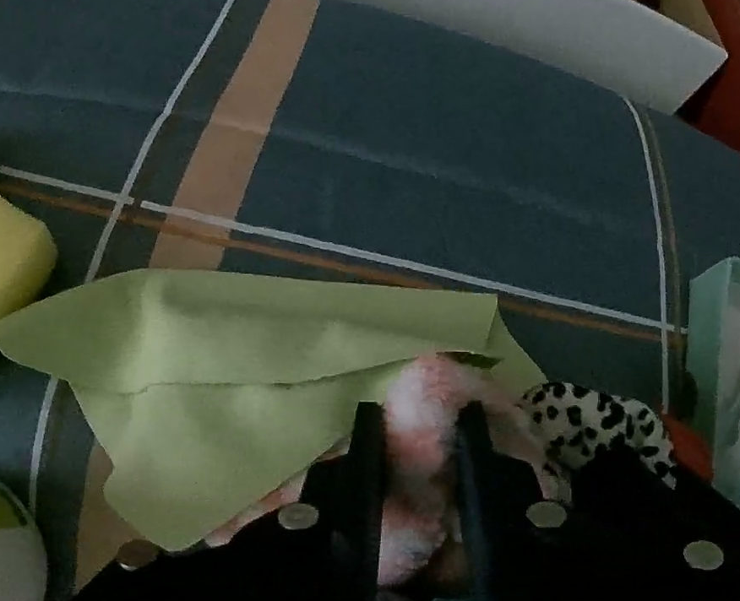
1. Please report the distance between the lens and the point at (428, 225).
197 mm
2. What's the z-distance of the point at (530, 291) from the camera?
195 mm
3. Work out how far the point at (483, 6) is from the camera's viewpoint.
261 mm
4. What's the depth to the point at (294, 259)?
180 mm
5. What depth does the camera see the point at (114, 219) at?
171 mm
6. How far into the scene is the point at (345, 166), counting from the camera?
199 mm
